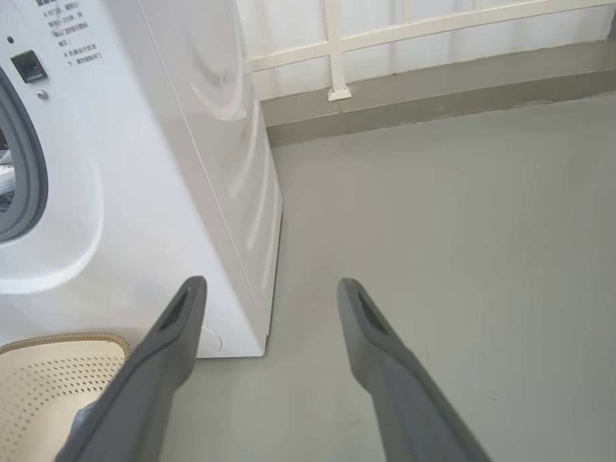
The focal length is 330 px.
Compute the depth of the surface at (500, 40) in camera coordinates. Report lengths in cm. No need to be exact. Answer: 104 cm
Give me the depth of the surface at (267, 95). Report lengths in cm. No need to be exact. Answer: 106 cm
How far do you reckon the surface at (267, 95) is from the surface at (196, 202), in cm? No need to be exact. Answer: 86 cm
Work out how far the surface at (493, 368) is from the camera's viewpoint. Report lengths in cm. No need to be exact. Answer: 45 cm
Along the viewing direction, how far away is the surface at (222, 140), in cm? No need to be exact. Answer: 39 cm
